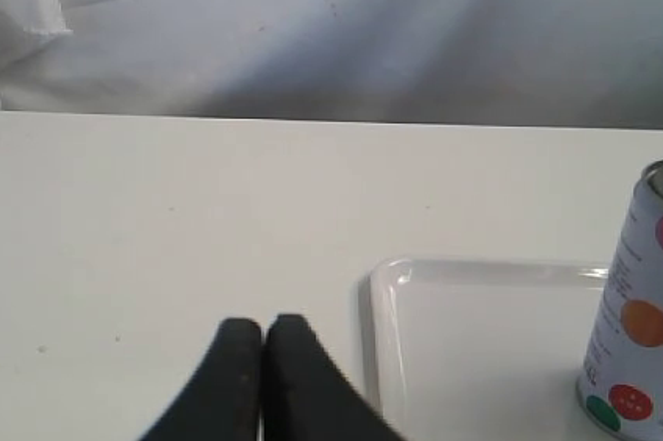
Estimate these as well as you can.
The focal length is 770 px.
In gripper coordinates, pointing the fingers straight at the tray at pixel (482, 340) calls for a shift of 13cm right and 16cm down.
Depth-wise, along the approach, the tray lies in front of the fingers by 29cm.
